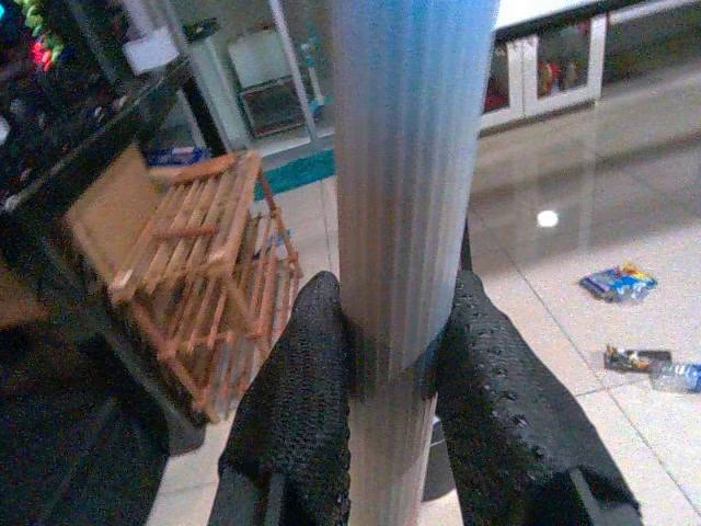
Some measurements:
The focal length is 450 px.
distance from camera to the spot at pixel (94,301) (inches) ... 34
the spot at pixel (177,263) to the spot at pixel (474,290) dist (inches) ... 35
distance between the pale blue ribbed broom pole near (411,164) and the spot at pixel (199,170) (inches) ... 51
